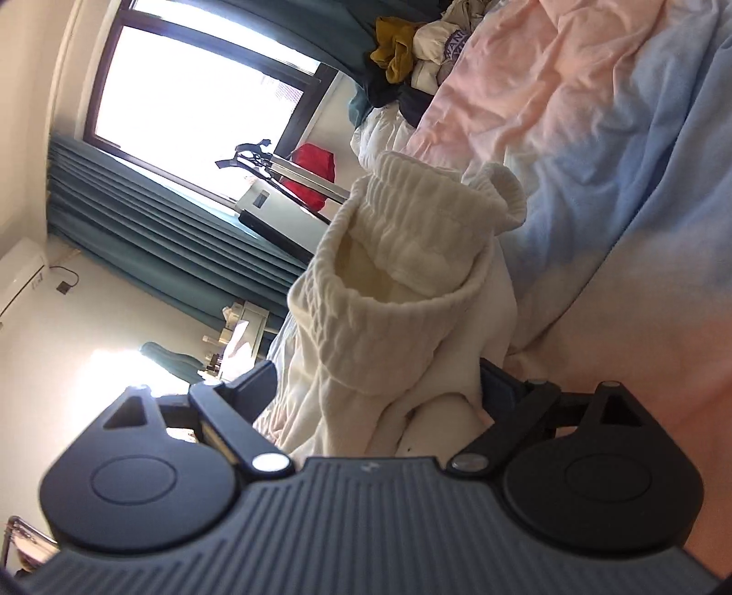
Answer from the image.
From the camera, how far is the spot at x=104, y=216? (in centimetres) 165
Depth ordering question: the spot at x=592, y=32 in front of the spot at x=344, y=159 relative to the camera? Yes
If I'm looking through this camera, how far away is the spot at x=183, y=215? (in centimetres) 166
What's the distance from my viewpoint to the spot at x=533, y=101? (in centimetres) 28
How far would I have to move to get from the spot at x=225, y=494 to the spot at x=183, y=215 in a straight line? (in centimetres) 196
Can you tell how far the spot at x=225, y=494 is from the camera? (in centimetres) 4
